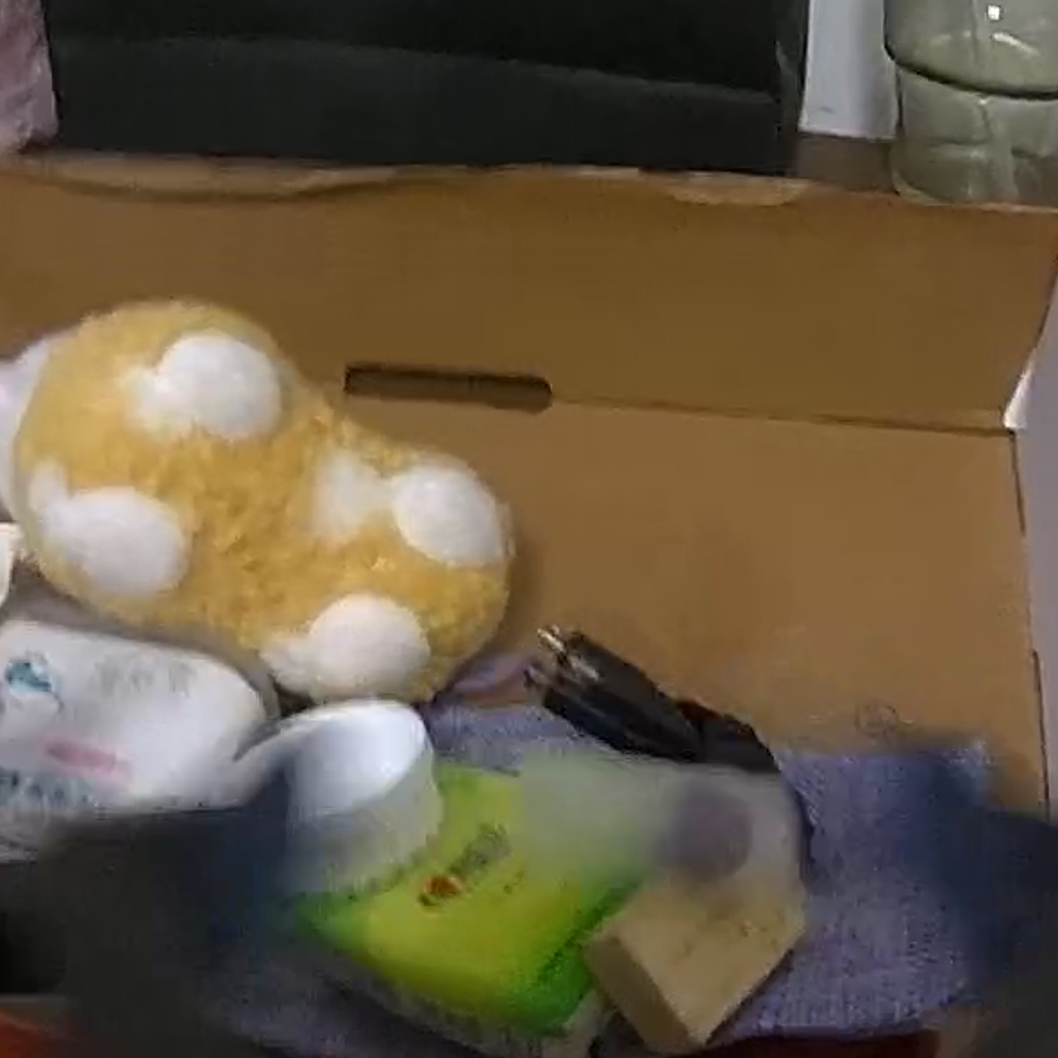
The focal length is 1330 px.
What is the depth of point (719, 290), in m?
0.331
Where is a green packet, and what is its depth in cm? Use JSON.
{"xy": [485, 908], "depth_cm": 20.3}
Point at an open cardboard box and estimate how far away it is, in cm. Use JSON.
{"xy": [1039, 310], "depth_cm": 32.4}
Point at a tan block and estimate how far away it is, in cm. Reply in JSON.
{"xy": [699, 955], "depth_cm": 18.2}
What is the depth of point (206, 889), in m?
0.084
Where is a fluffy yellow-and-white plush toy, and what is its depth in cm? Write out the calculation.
Position in the image: (254, 504)
Endpoints: (147, 632), (313, 384)
Span in pixels = sqrt((313 - 147)^2 + (632 - 384)^2) = 298 px
Actual span: about 5.6 cm
Distance from the camera = focal length * actual span / span in pixels = 1330 * 5.6 / 298 = 25.0 cm
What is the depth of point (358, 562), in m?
0.244
